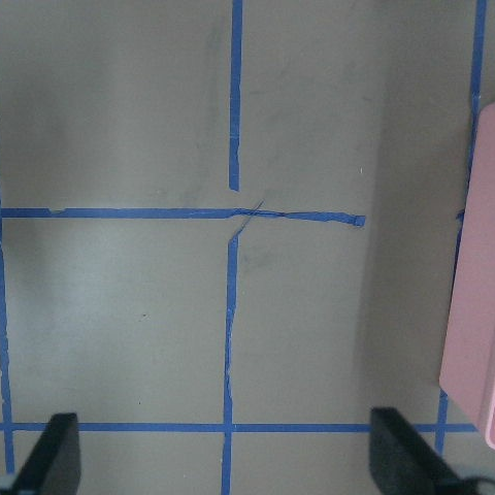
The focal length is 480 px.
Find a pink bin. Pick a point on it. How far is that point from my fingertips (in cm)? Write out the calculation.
Where the fingertips would meet: at (221, 421), depth: about 16.0 cm
Pink bin: at (477, 360), depth: about 44.0 cm
Forward = object depth - fingertip depth = 44.0 - 16.0 = 28.0 cm
Right of the fingertips: about 25.8 cm
Down from the fingertips: about 4.5 cm
Distance = sqrt(forward^2 + right^2 + down^2) = sqrt(28.0^2 + 25.8^2 + 4.5^2) = 38.3 cm
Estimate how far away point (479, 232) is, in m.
0.452
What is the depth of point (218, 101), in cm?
46.7
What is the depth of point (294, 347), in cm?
50.7
